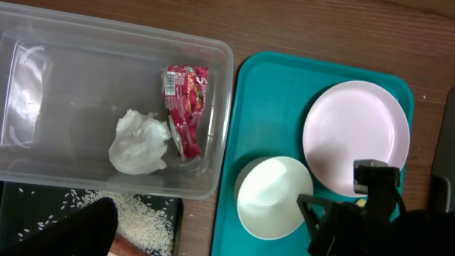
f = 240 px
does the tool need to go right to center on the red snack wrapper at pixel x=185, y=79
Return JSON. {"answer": false}
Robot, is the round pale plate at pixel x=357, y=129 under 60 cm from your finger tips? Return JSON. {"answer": true}
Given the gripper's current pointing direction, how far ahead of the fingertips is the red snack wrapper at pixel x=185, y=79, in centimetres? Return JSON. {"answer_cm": 27.9}
